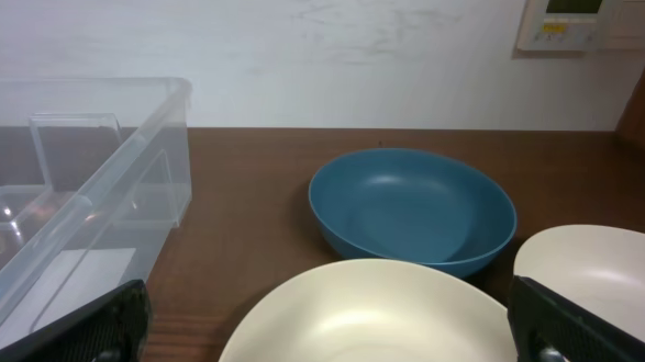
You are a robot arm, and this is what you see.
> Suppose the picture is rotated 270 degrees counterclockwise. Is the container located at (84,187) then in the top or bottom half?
top
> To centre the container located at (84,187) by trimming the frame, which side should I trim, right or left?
right
